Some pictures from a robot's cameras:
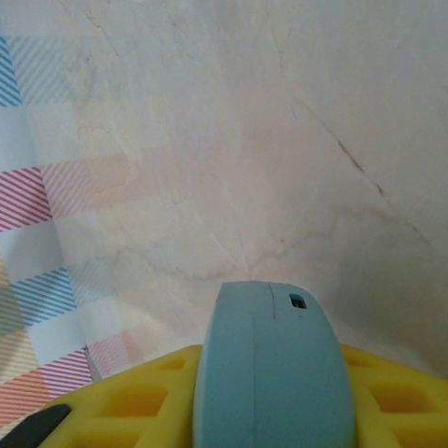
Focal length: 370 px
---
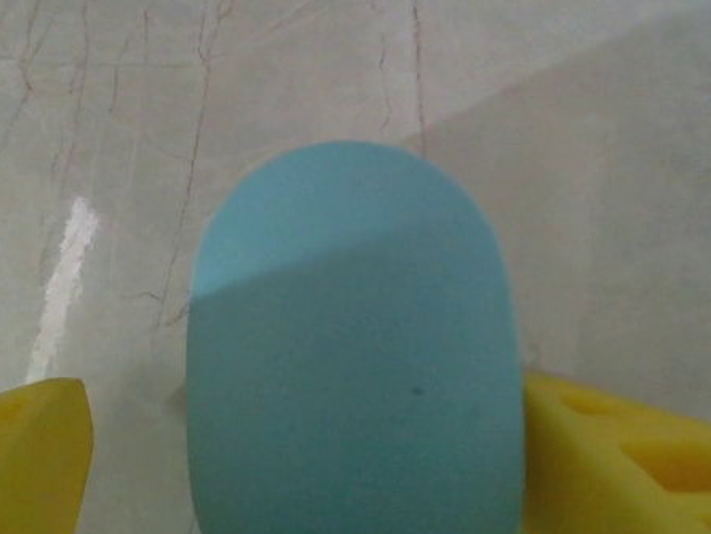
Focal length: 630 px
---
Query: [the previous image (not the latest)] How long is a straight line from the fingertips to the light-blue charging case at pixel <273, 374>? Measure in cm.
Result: 3
